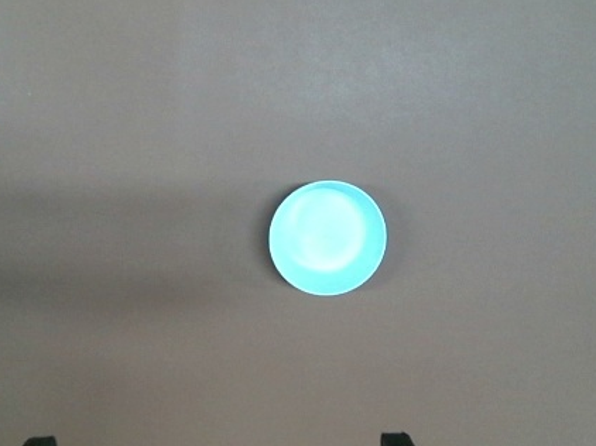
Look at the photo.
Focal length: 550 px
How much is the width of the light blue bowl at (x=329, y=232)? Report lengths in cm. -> 12.0 cm
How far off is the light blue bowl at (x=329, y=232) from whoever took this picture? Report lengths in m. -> 0.586 m
